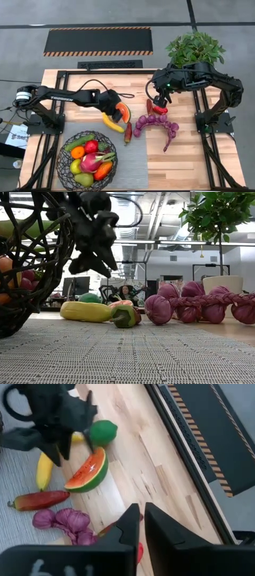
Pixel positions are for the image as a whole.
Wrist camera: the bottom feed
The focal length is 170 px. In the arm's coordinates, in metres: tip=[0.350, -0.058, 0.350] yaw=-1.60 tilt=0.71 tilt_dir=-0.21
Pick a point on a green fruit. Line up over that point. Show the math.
Green fruit: at (103, 432)
Where the gripper would land: (108, 533)
Offset right in the picture ≈ -0.026 m
Offset up in the picture ≈ 0.253 m
Picture right, in the arm's axes = (cos(yaw), sin(yaw)) = (cos(-1.60), sin(-1.60)) = (-0.029, -1.000)
Picture up, in the arm's axes = (-sin(yaw), cos(yaw)) = (1.000, -0.029)
Move = offset right × picture right + offset up × picture up = -0.026 × (-0.029, -1.000) + 0.253 × (1.000, -0.029) = (0.254, 0.019) m
New position = tip + move = (0.350, -0.058) + (0.254, 0.019) = (0.604, -0.039) m
Length of the move = √(0.254² + 0.019²) = 0.255 m
Lined up to begin with (within 0.02 m)? 0.255 ≥ 0.02, so no
